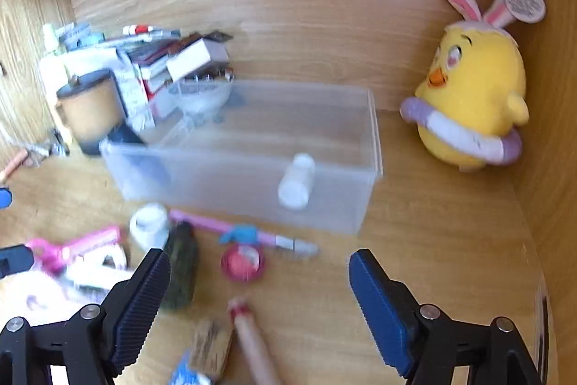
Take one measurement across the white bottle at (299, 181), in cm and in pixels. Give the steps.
True span ≈ 2.4 cm
Opposite edges: (283, 176), (313, 186)
Span in the image = √((313 − 283)² + (186 − 176)²) = 32 px
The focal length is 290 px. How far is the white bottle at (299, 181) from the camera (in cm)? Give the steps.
Distance = focal length × true span / span in the image = 290 × 2.4 / 32 = 21.8 cm
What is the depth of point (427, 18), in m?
0.30
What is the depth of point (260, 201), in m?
0.25
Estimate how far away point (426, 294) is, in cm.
18.6
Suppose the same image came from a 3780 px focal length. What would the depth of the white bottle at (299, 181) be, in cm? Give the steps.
Distance = focal length × true span / span in the image = 3780 × 2.4 / 32 = 283.5 cm
